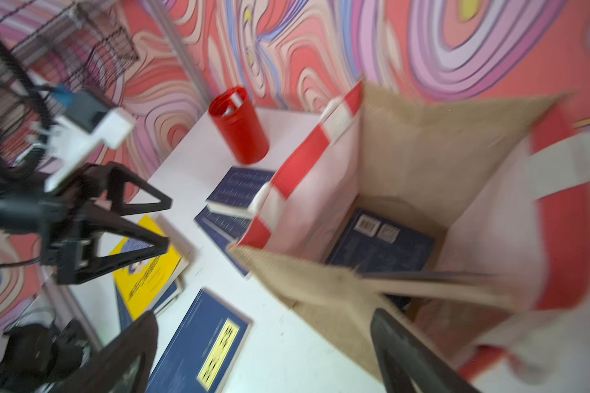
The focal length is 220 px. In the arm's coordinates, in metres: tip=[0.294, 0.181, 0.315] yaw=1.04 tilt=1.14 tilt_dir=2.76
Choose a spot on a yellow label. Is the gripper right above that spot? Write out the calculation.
Yellow label: at (207, 374)
Where the gripper would land: (327, 360)
Error right in the picture: about -0.199 m
Error up in the picture: about -0.016 m
Picture right, in the arm's axes = (cos(yaw), sin(yaw)) = (cos(1.04), sin(1.04)) = (0.506, 0.862)
Picture up, in the arm's axes = (-sin(yaw), cos(yaw)) = (-0.862, 0.506)
Move = error right * picture right + error up * picture up = -0.199 * (0.506, 0.862) + (-0.016) * (-0.862, 0.506) = (-0.087, -0.180) m
Goal = tip + move = (0.294, 0.181) + (-0.087, -0.180) = (0.207, 0.001) m
Distance to move = sqrt((-0.087)^2 + (-0.180)^2) = 0.200 m
Lined up (within 0.02 m)? 0.200 >= 0.02, so no
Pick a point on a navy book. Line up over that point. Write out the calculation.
Navy book: at (225, 228)
Where the gripper would land: (327, 360)
Error right in the picture: about -0.189 m
Error up in the picture: about 0.231 m
Picture right, in the arm's axes = (cos(yaw), sin(yaw)) = (cos(1.04), sin(1.04)) = (0.506, 0.862)
Picture up, in the arm's axes = (-sin(yaw), cos(yaw)) = (-0.862, 0.506)
Move = error right * picture right + error up * picture up = -0.189 * (0.506, 0.862) + 0.231 * (-0.862, 0.506) = (-0.295, -0.046) m
Goal = tip + move = (0.294, 0.181) + (-0.295, -0.046) = (-0.001, 0.135) m
Distance to move = sqrt((-0.295)^2 + (-0.046)^2) = 0.299 m
Lined up before moving (within 0.02 m)? 0.299 >= 0.02, so no
